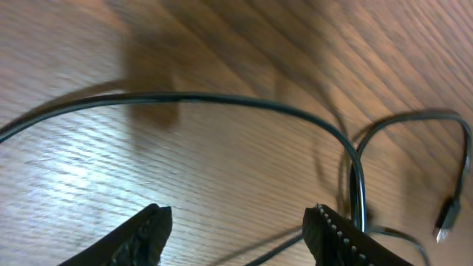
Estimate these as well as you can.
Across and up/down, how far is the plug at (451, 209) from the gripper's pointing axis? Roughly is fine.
Right: 8 in, then down: 4 in.
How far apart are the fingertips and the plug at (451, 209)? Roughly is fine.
10 in.
